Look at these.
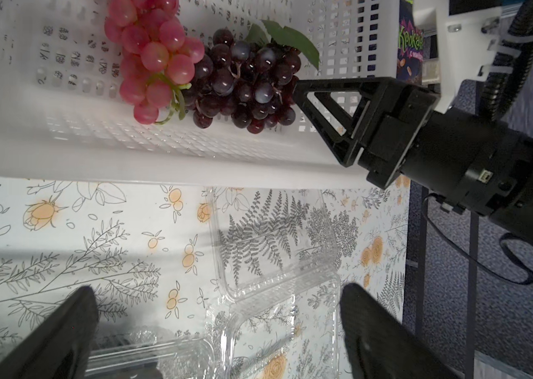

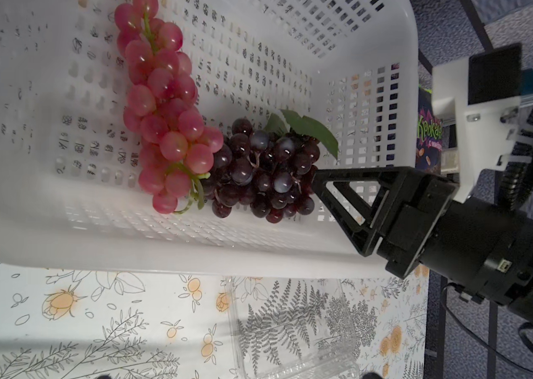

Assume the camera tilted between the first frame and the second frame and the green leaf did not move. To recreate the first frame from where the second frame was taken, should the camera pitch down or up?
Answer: Down
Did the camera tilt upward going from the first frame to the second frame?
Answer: Yes
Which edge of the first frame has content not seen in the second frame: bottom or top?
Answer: Bottom
